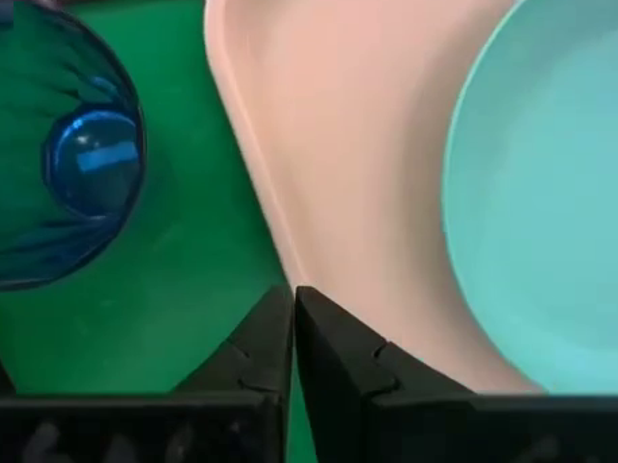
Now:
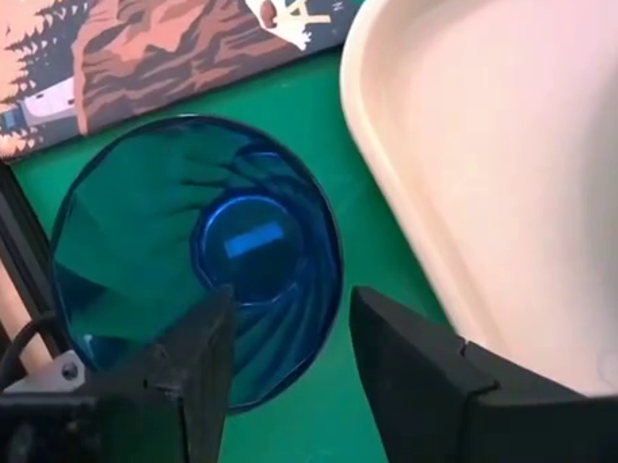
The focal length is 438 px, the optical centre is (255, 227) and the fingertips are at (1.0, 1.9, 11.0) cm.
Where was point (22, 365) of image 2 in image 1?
out of view
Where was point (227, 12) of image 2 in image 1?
out of view
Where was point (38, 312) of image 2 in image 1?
out of view
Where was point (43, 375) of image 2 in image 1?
out of view
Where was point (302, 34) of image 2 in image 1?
out of view
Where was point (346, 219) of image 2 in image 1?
[196, 150]
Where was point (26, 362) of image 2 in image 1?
out of view
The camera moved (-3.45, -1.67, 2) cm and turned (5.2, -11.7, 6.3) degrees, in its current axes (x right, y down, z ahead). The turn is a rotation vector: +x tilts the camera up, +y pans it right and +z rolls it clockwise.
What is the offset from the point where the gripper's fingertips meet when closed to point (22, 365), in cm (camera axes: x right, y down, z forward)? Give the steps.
In image 1: out of view, so can't triangulate
Depth ≈ 25.1 cm
Right of the camera ≈ -13.5 cm
Down from the camera ≈ 8.0 cm
Offset = (right, down, depth) - fingertips = (-13.5, 8.0, 25.1) - (1.0, 1.9, 11.0) = (-14.5, 6.1, 14.1) cm
Is that point where the fingertips would close? no
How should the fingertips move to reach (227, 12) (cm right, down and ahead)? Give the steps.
In image 1: out of view, so can't triangulate
Depth ≈ 23.5 cm
Right of the camera = (x - centre x) × depth / focal length = (227 - 255) × 23.5 / 438 = -1.5 cm
Down from the camera = (y - centre y) × depth / focal length = (12 - 227) × 23.5 / 438 = -11.5 cm
Offset = (right, down, depth) - fingertips = (-1.5, -11.5, 23.5) - (1.0, 1.9, 11.0) = (-2.5, -13.4, 12.5) cm
Is that point where the fingertips would close? no
